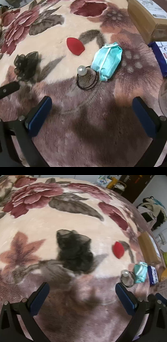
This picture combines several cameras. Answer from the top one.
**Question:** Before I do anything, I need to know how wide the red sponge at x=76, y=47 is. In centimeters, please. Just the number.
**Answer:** 3.9

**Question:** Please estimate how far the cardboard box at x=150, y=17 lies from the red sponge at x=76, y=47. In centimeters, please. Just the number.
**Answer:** 20.7

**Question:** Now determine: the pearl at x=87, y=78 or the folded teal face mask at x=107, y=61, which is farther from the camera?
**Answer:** pearl

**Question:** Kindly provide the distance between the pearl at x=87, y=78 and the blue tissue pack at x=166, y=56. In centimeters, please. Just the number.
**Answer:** 19.7

